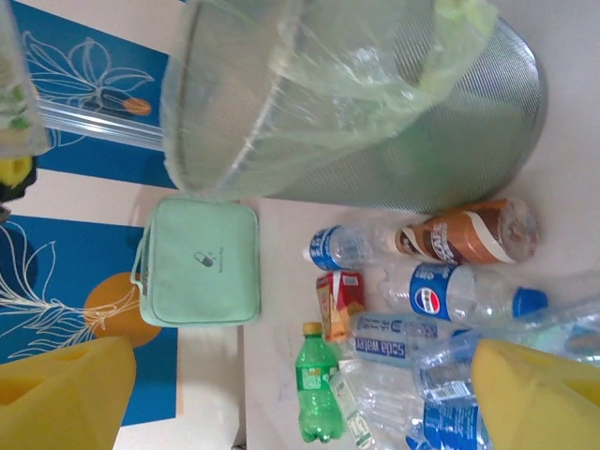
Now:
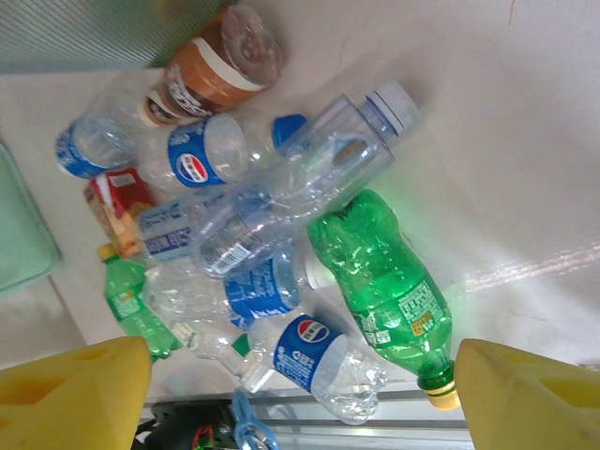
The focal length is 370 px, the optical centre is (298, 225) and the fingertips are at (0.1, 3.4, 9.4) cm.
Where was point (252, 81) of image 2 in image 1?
[510, 256]
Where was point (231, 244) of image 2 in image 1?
[456, 379]
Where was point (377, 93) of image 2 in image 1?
out of view
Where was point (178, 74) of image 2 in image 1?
[444, 230]
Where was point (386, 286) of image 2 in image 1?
out of view
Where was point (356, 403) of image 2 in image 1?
out of view
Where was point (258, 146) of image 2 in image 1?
[494, 304]
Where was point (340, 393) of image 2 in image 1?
out of view
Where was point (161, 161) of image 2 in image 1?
[401, 285]
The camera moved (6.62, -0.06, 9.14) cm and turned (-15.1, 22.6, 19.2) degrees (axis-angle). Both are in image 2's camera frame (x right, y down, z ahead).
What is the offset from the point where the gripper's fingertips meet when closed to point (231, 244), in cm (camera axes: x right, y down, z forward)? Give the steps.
Same point in image 1: (456, 379)
Lens distortion: small
Without the rotation = (456, 379) rotated by (15.1, -22.6, -19.2) degrees = (319, 237)
Parallax in x = 319 - 231 = 88 px
Pixels from centre = 319 - 298 = 21 px
Depth = (focal length × move right - pixels from centre × move ahead) / parallax = (370 × 6.62 - 21 × 9.14) / 88 = (2449.4 - 191.94) / 88 = 2257.46 / 88 = 25.7 cm
Right of the camera = (x - centre x) × depth / focal length = (231 - 298) × 25.7 / 370 = -4.7 cm
Down from the camera = (y - centre y) × depth / focal length = (244 - 225) × 25.7 / 370 = 1.3 cm
From the fingertips = (right, down, depth) - fingertips = (-4.7, 1.3, 25.7) - (0.1, 3.4, 9.4) = (-4.8, -2.1, 16.3) cm
If I closed now, would that point be between the fingertips? no
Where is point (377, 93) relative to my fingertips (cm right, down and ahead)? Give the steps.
Same point in image 1: out of view, so can't triangulate
Estimated depth ≈ 22.4 cm
Right of the camera = (x - centre x) × depth / focal length = (377 - 298) × 22.4 / 370 = 4.8 cm
Down from the camera = (y - centre y) × depth / focal length = (93 - 225) × 22.4 / 370 = -8.0 cm
From the fingertips = (right, down, depth) - fingertips = (4.8, -8.0, 22.4) - (0.1, 3.4, 9.4) = (4.7, -11.4, 13.0) cm
If I closed now, would that point be between the fingertips? no
